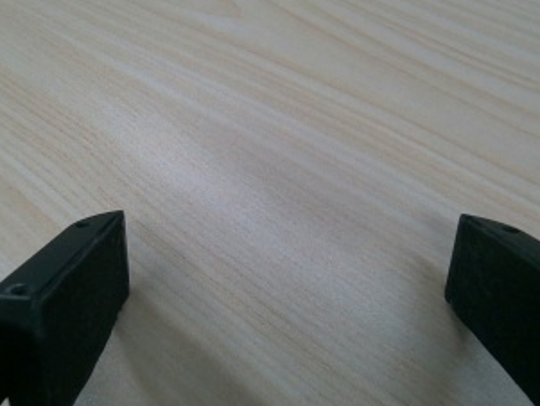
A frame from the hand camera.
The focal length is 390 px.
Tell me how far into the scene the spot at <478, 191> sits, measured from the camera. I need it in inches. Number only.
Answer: 4.8
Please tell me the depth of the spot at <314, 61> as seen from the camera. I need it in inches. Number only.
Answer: 5.7
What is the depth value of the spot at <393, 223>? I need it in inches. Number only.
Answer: 4.5
